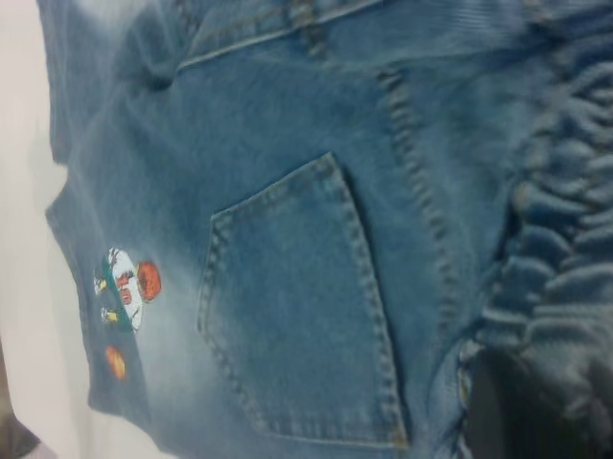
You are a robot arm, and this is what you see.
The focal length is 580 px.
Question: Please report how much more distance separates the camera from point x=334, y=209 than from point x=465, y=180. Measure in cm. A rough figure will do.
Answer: 5

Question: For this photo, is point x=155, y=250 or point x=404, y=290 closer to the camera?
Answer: point x=404, y=290

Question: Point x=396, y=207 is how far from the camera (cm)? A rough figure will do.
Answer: 21

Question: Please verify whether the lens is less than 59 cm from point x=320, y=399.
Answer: yep

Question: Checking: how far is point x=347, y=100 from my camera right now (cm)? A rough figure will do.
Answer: 22

